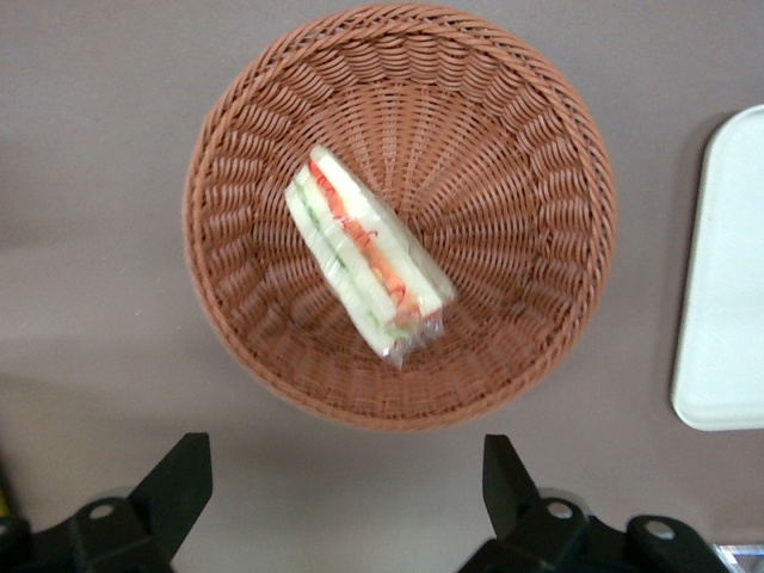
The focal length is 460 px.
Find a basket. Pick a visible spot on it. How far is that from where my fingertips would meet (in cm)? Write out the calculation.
Where the fingertips would meet: at (350, 441), depth ≈ 16.3 cm
Basket: at (525, 215), depth ≈ 34.5 cm
Forward = object depth − fingertip depth = 34.5 − 16.3 = 18.2 cm
Right of the fingertips ≈ 11.7 cm
Down from the fingertips ≈ -11.0 cm
Distance = √(forward² + right² + down²) = √(18.2² + 11.7² + (-11.0)²) = 24.3 cm
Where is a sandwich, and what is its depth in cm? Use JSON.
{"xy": [364, 257], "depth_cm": 27.2}
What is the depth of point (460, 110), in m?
0.323
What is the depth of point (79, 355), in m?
0.409
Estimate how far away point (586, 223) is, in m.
0.309
